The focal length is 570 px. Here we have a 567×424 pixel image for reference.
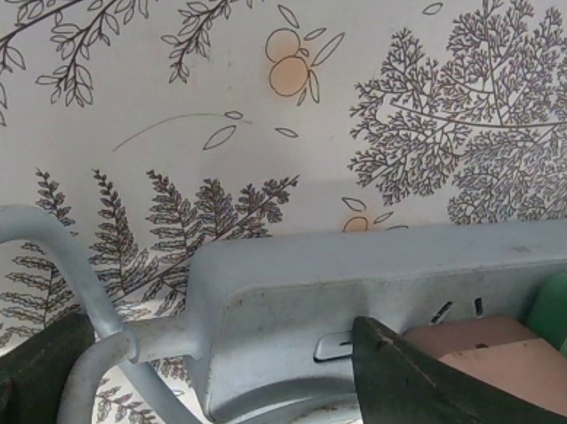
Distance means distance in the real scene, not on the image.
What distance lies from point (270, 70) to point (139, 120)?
0.110ft

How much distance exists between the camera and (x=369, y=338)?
12.7cm

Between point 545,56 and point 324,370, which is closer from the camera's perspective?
point 324,370

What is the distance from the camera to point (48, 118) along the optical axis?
119 millimetres

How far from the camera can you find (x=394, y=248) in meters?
0.163

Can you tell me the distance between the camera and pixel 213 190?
0.146 m

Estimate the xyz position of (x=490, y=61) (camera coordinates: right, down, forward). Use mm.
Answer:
(56, -41, 167)

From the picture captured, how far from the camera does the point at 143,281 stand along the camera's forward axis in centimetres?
14.8

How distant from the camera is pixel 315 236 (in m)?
0.164

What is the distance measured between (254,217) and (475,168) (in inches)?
2.90

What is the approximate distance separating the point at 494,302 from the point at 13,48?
0.459ft

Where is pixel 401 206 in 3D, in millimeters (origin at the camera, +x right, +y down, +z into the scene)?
(35, -1, 177)

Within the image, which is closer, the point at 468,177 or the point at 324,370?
the point at 324,370

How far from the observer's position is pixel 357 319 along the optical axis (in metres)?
0.140

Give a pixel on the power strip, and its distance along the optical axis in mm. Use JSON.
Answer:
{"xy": [411, 281], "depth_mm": 150}

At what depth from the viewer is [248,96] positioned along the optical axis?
5.46 inches

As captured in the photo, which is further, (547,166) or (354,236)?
(547,166)

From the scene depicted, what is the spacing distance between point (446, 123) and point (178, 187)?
3.14 inches
